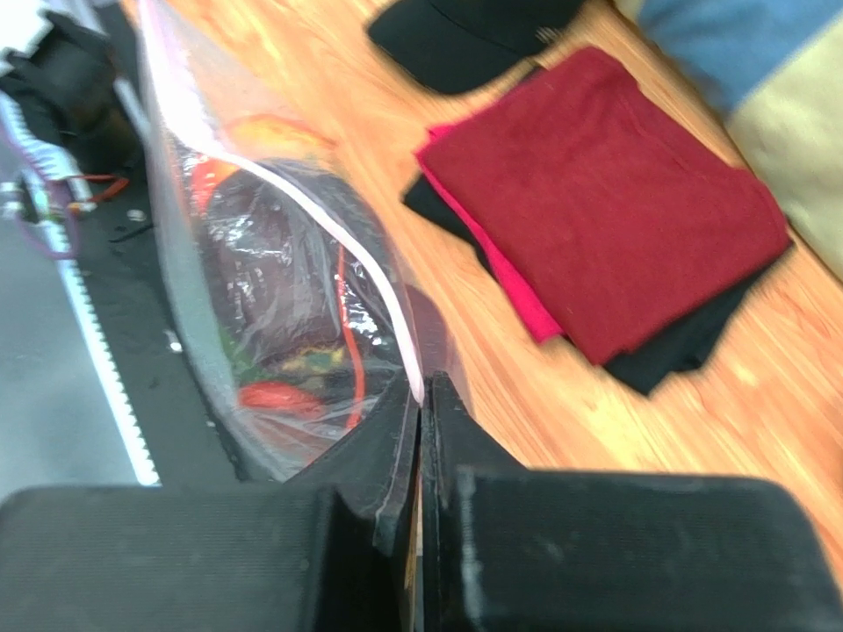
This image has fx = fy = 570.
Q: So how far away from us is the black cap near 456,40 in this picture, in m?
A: 0.588
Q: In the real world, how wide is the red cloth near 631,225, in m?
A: 0.258
